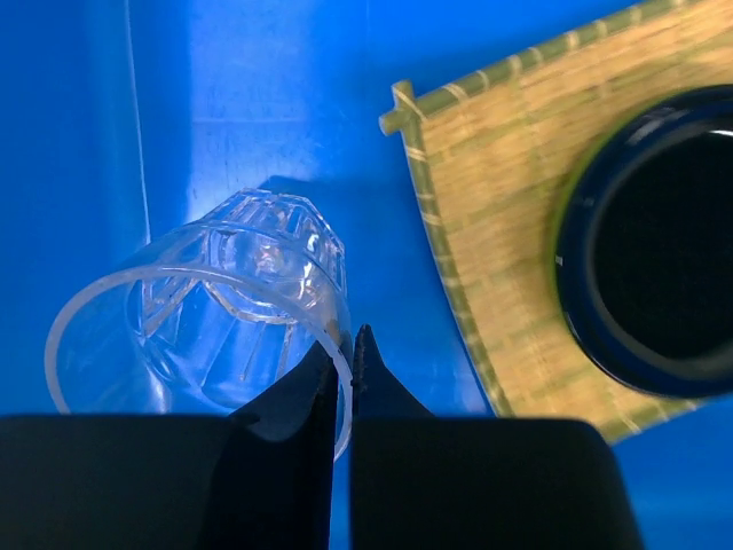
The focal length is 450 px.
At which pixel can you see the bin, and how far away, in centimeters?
(229, 92), 20.7 centimeters

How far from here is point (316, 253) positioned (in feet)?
0.703

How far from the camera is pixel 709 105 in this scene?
0.194 meters

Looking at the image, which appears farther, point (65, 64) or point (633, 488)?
point (633, 488)

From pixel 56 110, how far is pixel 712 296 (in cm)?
32.7

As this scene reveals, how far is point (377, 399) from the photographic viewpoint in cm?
8.5

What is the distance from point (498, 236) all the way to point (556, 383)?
0.087 m

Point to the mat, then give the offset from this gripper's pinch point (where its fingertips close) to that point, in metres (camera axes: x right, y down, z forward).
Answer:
(504,219), offset (0.074, -0.046, 0.073)

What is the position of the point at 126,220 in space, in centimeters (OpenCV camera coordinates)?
(-11.8, -2.9, 21.9)

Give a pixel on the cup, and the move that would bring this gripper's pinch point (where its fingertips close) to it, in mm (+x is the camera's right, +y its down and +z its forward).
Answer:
(219, 311), offset (-68, -1, 75)

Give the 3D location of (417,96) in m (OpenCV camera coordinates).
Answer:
(0.024, -0.086, 0.211)

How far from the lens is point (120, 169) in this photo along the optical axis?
0.699 ft

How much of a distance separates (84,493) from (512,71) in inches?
8.74

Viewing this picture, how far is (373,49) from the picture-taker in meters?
0.205

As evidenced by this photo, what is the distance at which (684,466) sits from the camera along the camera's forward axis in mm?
272

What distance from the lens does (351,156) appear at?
217mm

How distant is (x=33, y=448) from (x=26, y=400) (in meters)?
0.267

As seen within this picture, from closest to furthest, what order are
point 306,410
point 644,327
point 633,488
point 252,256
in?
point 306,410, point 252,256, point 644,327, point 633,488

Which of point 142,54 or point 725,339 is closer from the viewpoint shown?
point 142,54

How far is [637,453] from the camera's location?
26.5 cm
